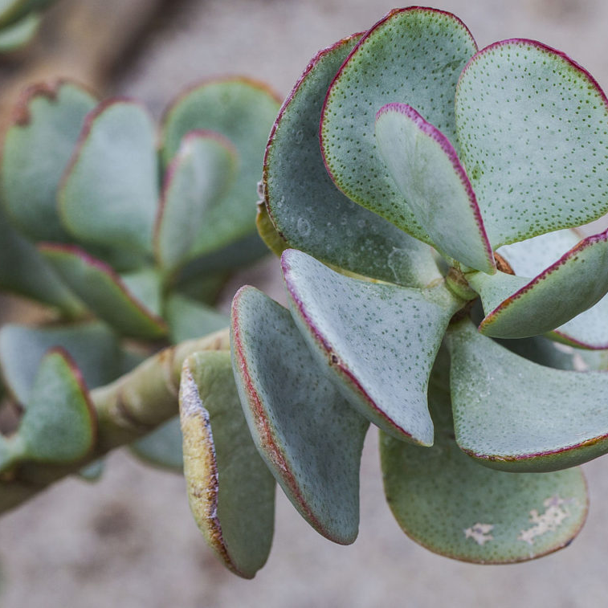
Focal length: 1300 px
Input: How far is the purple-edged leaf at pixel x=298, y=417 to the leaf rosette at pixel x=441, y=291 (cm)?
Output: 4.4 centimeters
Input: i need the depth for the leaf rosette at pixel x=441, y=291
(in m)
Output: 0.284 meters
